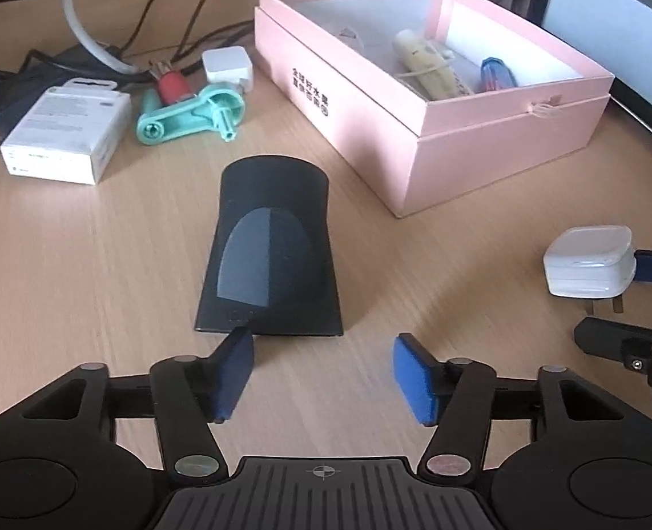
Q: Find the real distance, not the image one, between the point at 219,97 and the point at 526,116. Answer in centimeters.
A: 18.6cm
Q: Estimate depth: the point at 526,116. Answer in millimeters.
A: 213mm
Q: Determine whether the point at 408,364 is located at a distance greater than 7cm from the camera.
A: yes
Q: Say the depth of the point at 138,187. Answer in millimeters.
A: 225mm
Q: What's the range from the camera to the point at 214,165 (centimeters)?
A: 24.0cm
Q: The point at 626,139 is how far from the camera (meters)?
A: 0.316m
